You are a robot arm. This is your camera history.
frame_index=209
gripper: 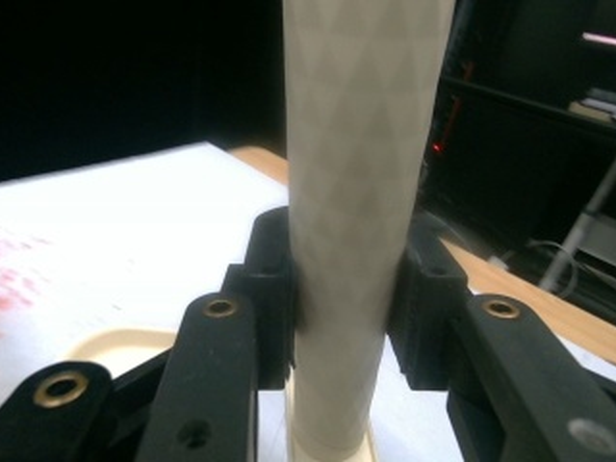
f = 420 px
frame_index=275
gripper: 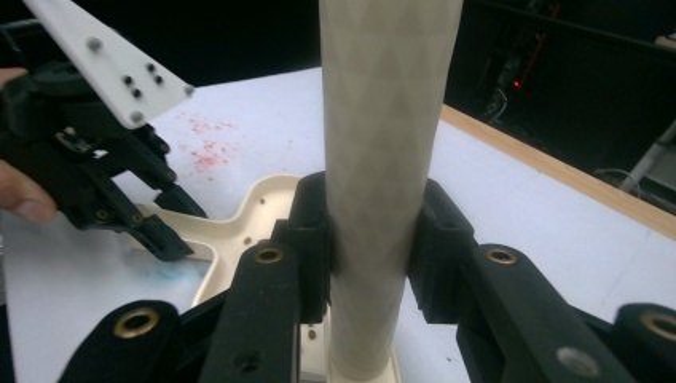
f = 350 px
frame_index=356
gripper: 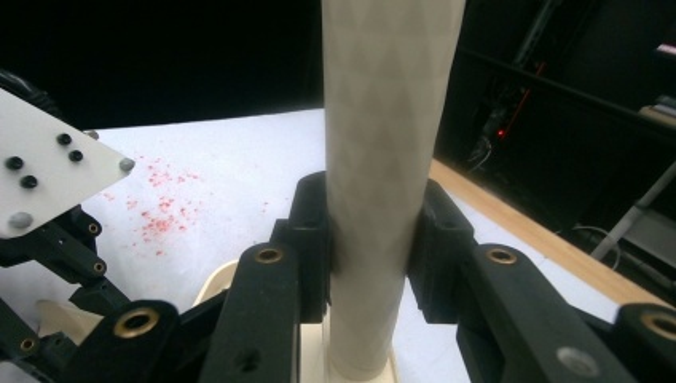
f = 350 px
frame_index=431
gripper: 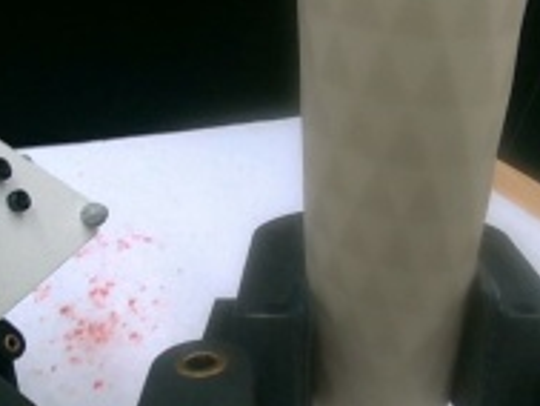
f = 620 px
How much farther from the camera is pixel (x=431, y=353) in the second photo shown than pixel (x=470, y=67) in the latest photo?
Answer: 158mm
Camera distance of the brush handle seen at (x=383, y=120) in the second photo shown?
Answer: approx. 66mm
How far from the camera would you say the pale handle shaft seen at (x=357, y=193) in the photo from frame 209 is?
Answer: approx. 71mm
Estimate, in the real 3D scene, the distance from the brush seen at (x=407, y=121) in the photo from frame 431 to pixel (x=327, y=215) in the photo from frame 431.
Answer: approx. 17mm
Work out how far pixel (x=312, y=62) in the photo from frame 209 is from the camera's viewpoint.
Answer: approx. 62mm
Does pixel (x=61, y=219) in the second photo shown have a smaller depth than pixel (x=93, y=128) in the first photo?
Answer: yes
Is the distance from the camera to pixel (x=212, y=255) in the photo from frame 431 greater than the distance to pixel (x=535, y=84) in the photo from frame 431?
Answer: no
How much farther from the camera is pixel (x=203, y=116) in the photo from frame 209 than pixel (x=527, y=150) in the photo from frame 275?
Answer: 842mm
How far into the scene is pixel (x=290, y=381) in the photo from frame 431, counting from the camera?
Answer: approx. 77mm
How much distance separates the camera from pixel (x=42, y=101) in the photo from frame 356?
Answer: approx. 136mm
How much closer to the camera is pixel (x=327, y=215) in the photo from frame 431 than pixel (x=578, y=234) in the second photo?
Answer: 258mm
